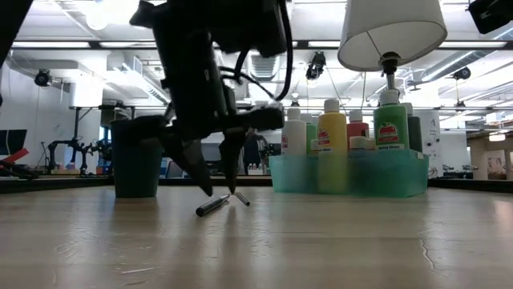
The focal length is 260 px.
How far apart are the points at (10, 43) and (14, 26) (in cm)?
2.5
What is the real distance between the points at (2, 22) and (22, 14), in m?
0.027
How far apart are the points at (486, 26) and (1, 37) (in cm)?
77.4
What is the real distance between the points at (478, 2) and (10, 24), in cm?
74.3
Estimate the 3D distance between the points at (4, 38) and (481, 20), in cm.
76.2
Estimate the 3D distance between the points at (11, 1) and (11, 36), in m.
0.047
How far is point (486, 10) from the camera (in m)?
0.455
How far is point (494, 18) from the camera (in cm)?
45.4
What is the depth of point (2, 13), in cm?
35.3
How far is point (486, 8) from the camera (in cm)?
45.7
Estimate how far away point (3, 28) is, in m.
0.362
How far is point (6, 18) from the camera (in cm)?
36.0
